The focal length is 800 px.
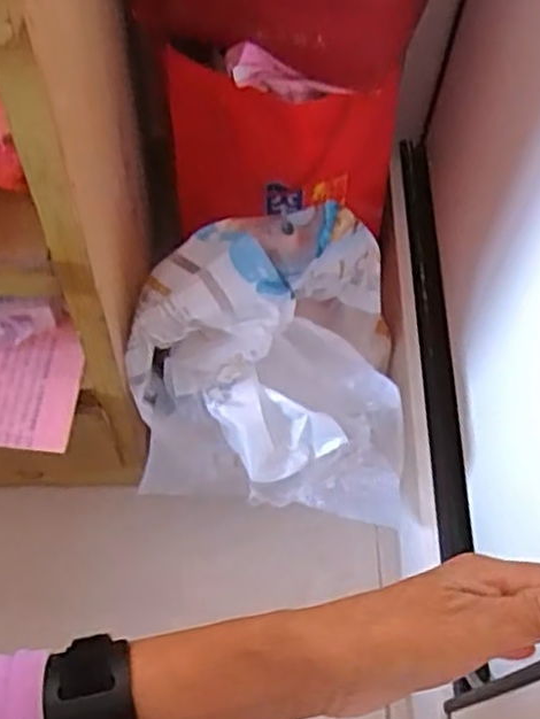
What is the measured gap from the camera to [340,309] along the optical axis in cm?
84.4

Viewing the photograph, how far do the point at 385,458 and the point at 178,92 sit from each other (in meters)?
0.390

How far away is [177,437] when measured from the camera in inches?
30.99

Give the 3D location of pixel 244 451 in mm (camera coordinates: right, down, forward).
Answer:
(-24, 87, 755)

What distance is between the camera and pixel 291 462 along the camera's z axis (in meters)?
0.758

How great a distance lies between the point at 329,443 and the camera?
740 mm

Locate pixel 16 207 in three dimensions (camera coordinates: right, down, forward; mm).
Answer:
(-175, -105, 557)

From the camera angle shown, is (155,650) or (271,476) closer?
(155,650)

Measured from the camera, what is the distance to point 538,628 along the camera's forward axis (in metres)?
0.332

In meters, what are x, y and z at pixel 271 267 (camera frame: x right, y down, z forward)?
(0.002, -0.079, 0.695)

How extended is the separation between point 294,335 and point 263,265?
0.124 m

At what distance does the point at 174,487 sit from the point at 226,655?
19.07 inches

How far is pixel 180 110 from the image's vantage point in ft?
2.493

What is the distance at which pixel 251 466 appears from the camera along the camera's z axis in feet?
2.480

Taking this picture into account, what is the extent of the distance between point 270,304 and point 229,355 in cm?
6.3

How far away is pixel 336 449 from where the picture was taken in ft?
2.421

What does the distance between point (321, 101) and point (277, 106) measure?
0.133 feet

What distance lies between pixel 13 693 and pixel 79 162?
0.324 m

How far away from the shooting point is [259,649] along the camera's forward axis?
329 mm
